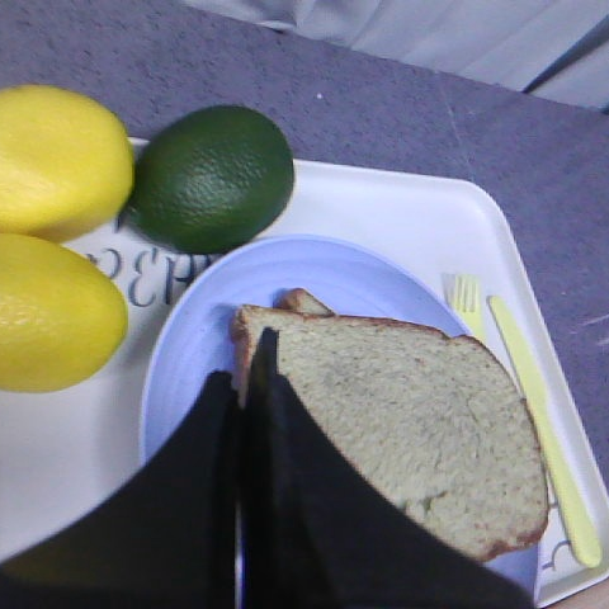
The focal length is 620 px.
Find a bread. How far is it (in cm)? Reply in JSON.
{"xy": [420, 406], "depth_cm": 27.9}
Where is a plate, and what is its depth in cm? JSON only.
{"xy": [358, 282], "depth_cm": 36.0}
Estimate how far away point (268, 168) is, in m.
0.289
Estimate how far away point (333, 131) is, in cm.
42.2
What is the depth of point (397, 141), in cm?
45.4
